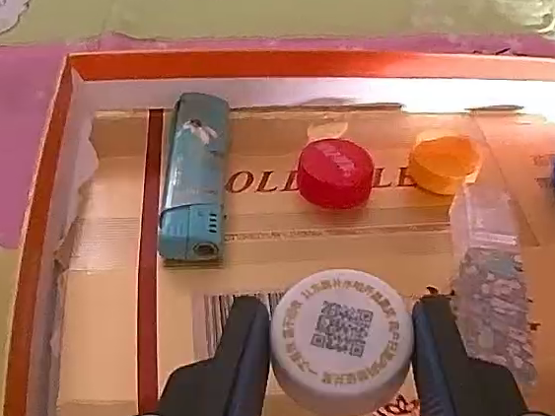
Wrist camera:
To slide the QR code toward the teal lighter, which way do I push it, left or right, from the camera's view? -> Left
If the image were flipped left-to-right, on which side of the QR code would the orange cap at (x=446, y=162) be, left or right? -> Left
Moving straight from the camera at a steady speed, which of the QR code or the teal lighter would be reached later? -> The teal lighter
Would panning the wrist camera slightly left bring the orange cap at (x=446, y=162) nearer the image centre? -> No
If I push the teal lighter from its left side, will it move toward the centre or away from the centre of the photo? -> Toward the centre
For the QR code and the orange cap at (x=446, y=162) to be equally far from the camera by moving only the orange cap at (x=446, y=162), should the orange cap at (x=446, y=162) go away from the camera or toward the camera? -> Toward the camera
